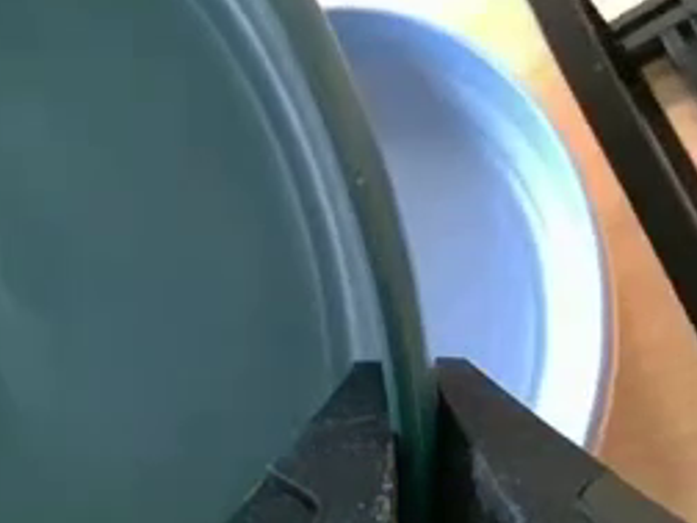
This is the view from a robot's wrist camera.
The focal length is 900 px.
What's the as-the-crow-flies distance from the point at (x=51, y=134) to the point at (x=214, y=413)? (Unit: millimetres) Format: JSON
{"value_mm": 54}
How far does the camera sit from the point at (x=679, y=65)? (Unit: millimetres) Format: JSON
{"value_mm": 393}
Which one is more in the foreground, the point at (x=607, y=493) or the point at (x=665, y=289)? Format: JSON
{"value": "point at (x=607, y=493)"}
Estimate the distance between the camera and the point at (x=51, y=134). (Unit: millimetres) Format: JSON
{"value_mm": 148}
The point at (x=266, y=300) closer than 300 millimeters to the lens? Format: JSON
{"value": true}
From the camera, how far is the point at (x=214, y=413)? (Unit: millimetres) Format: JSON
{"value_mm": 141}
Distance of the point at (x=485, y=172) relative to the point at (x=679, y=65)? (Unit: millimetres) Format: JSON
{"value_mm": 189}
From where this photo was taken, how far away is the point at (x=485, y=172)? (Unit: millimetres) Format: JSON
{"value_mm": 249}
